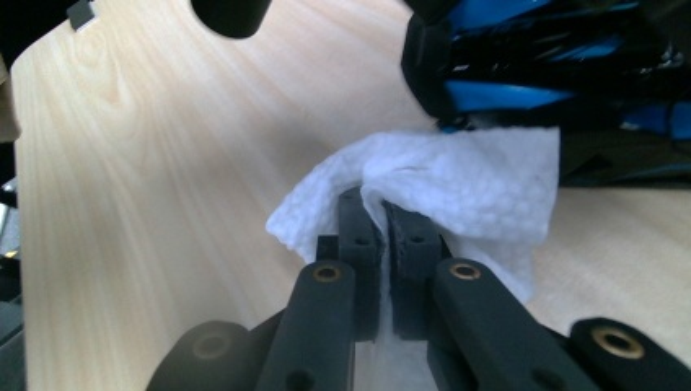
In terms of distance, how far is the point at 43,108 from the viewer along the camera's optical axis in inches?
9.56

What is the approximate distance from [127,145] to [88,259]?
6.4 cm

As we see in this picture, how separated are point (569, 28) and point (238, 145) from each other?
0.129 m

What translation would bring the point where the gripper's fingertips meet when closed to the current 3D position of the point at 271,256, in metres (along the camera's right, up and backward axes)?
(-0.035, -0.016, -0.014)

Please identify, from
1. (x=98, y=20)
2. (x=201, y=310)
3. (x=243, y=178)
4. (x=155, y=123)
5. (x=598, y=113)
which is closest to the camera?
(x=598, y=113)

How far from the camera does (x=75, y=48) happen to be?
27.5 cm

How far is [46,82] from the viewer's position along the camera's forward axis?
0.859 ft

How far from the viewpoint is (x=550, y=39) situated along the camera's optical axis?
0.315 feet

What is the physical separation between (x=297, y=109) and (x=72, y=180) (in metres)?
0.133

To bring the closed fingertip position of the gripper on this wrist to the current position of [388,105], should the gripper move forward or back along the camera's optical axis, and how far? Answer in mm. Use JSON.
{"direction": "forward", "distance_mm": 31}

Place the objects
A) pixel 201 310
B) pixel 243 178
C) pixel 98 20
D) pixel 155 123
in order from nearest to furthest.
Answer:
pixel 201 310, pixel 243 178, pixel 155 123, pixel 98 20

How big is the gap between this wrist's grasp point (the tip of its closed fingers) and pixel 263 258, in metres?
0.044

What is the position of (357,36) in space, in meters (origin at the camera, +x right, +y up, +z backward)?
(0.006, 0.077, -0.171)

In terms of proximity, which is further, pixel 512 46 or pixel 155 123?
pixel 155 123

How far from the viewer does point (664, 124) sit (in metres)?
0.083

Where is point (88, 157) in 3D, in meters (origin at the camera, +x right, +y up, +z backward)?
(-0.142, 0.021, -0.195)

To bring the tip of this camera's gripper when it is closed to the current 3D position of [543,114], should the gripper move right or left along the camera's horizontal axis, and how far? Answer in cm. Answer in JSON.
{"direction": "right", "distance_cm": 4.1}

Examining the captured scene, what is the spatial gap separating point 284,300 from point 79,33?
31.3 cm

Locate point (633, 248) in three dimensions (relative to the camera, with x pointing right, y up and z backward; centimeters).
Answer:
(7.6, -1.4, -9.3)

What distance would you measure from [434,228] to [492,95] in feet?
0.156

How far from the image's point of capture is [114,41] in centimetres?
25.8

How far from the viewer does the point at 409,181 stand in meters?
0.077

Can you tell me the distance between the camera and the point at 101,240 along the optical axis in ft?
0.522

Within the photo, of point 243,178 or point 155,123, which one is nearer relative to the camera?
point 243,178

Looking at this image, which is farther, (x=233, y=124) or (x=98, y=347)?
(x=233, y=124)

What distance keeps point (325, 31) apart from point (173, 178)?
0.343 feet

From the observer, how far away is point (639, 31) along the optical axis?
0.085m
